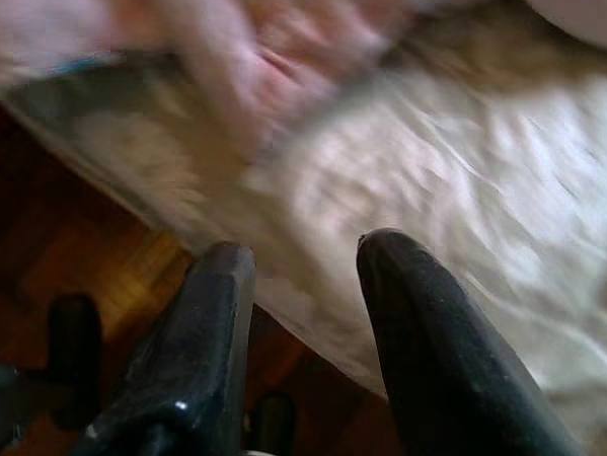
Which lies at a shorter distance from the camera: the bed @ 457,240 or the spot at 28,2? Use a full sentence.
Of the bed @ 457,240 and the spot at 28,2, the one in front from the camera's view is the spot at 28,2.

In this picture, how far from the camera is the spot at 437,163? Use a full sentence.
The spot at 437,163 lies at roughly 10.2 inches from the camera.

Estimate the depth separation of the spot at 254,243 relative to the spot at 228,100. Use a full sentence.
The additional distance from the camera to the spot at 254,243, beyond the spot at 228,100, is 2.0 inches.

quick q: the spot at 370,254 under 5 inches from the cam?
yes

